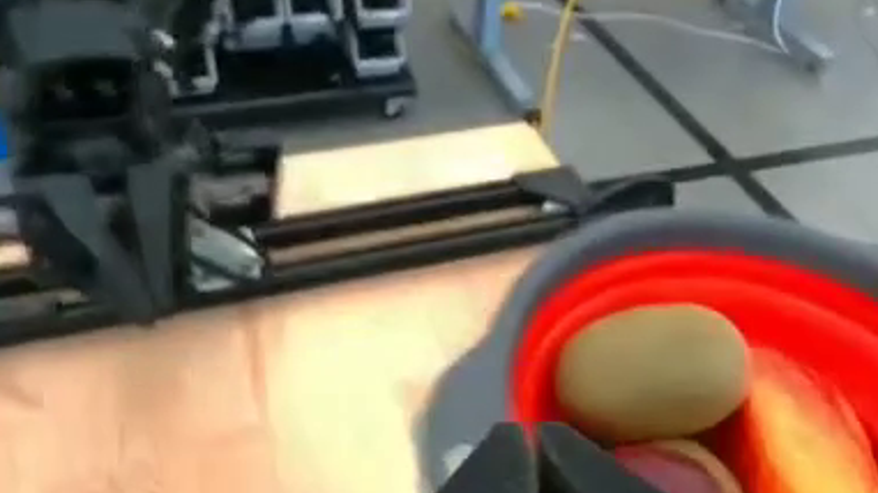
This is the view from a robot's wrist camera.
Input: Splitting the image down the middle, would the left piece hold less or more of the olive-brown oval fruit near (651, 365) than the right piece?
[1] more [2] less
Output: [2]
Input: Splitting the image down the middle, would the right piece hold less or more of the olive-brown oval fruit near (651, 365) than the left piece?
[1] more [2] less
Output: [1]
